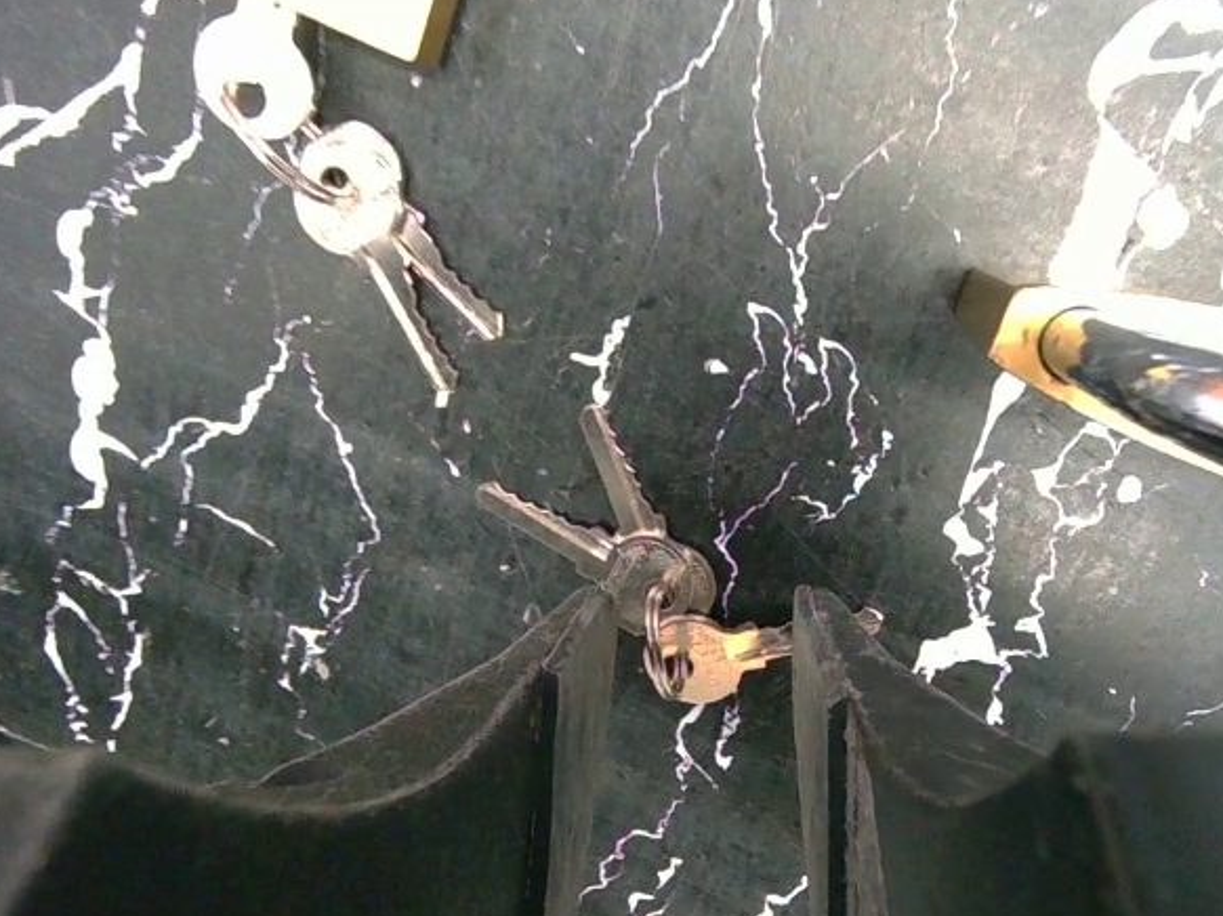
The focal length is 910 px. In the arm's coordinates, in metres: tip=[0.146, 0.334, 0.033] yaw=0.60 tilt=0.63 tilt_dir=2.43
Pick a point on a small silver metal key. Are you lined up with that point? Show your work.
Small silver metal key: pixel (629, 559)
Spot straight below the gripper: (718, 573)
Error right in the image ≈ -0.016 m
Error up in the image ≈ 0.001 m
Image right, in the arm's axes = (cos(yaw), sin(yaw)) = (cos(0.60), sin(0.60)) = (0.825, 0.565)
Image up, in the arm's axes = (-sin(yaw), cos(yaw)) = (-0.565, 0.825)
Move = error right × image right + error up × image up = -0.016 × (0.825, 0.565) + 0.001 × (-0.565, 0.825) = (-0.014, -0.008) m
Goal = tip + move = (0.146, 0.334) + (-0.014, -0.008) = (0.132, 0.326) m
Distance to move = √((-0.014)² + (-0.008)²) = 0.016 m
Lined up (within 0.02 m)? 0.016 < 0.02, so yes
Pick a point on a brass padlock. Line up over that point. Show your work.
Brass padlock: pixel (412, 38)
Spot straight below the gripper: (718, 573)
Error right in the image ≈ -0.044 m
Error up in the image ≈ 0.087 m
Image right, in the arm's axes = (cos(yaw), sin(yaw)) = (cos(0.60), sin(0.60)) = (0.825, 0.565)
Image up, in the arm's axes = (-sin(yaw), cos(yaw)) = (-0.565, 0.825)
Move = error right × image right + error up × image up = -0.044 × (0.825, 0.565) + 0.087 × (-0.565, 0.825) = (-0.085, 0.047) m
Goal = tip + move = (0.146, 0.334) + (-0.085, 0.047) = (0.061, 0.381) m
Distance to move = √((-0.085)² + 0.047²) = 0.097 m
Lined up already (within 0.02 m)? 0.097 ≥ 0.02, so no
